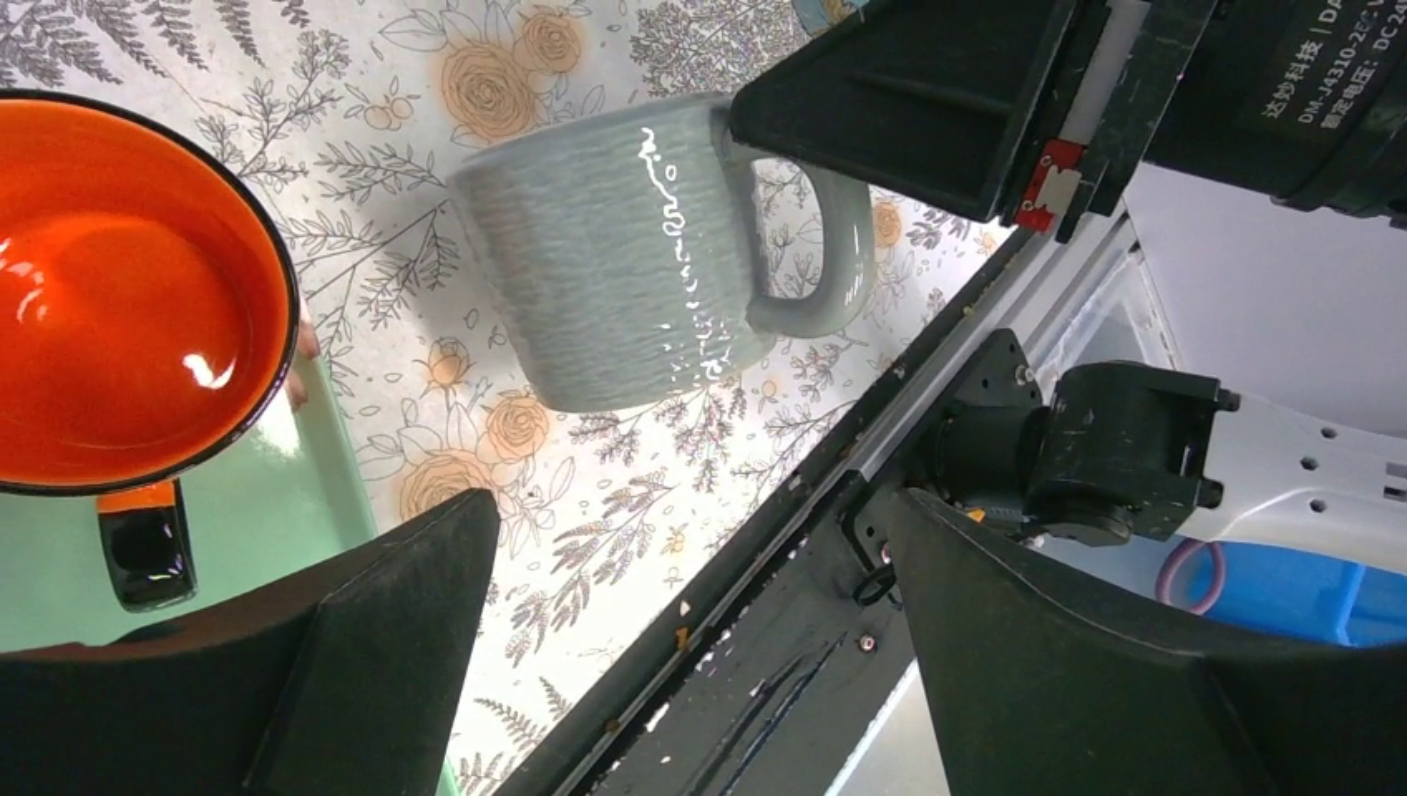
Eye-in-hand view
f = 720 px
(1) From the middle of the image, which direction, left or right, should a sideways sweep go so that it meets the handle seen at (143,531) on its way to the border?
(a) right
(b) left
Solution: (b) left
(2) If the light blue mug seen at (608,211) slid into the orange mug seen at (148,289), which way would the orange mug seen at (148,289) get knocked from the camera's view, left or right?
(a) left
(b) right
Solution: (a) left
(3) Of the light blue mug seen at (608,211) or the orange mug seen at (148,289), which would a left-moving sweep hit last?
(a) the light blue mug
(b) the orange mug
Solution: (b) the orange mug
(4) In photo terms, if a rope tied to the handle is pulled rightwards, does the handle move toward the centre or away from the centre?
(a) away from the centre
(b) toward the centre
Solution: (b) toward the centre
